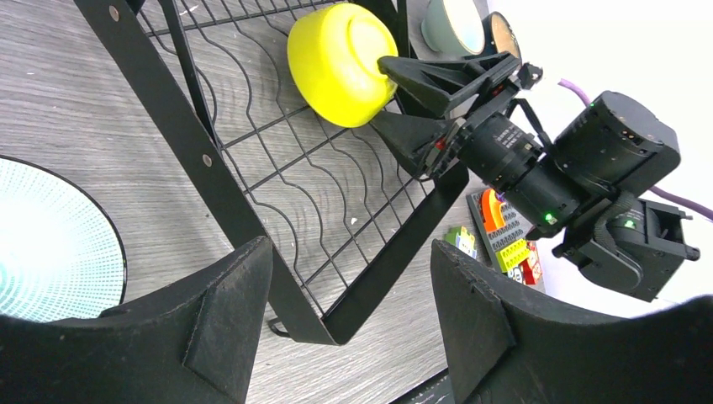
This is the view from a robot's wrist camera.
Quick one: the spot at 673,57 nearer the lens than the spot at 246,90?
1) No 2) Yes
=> 1)
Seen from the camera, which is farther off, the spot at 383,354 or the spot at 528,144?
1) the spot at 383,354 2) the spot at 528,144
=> 1)
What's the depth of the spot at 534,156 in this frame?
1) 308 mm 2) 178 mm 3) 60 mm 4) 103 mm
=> 1)
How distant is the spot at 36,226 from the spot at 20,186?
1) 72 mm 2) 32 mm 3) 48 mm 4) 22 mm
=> 4)
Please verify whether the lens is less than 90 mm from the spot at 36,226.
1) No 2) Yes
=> 1)
